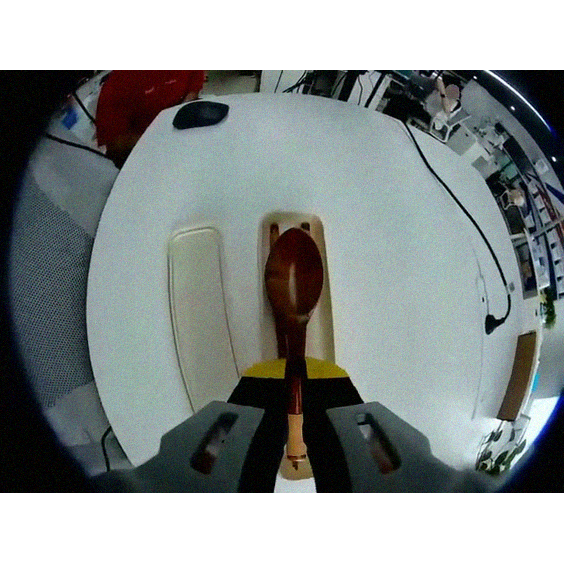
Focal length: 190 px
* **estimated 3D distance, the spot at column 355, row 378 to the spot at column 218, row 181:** 239 millimeters
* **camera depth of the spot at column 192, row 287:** 142 millimeters
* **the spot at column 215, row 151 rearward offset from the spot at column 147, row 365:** 67 millimeters
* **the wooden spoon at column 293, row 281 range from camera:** 121 millimeters
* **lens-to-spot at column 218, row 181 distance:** 172 millimeters
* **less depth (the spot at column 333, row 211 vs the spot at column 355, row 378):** the spot at column 355, row 378
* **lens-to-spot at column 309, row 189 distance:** 184 millimeters
